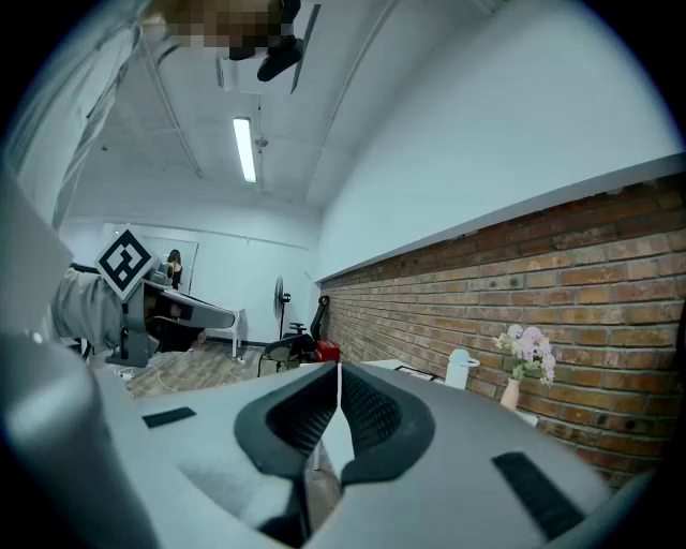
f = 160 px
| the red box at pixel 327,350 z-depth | 1747 millimetres |
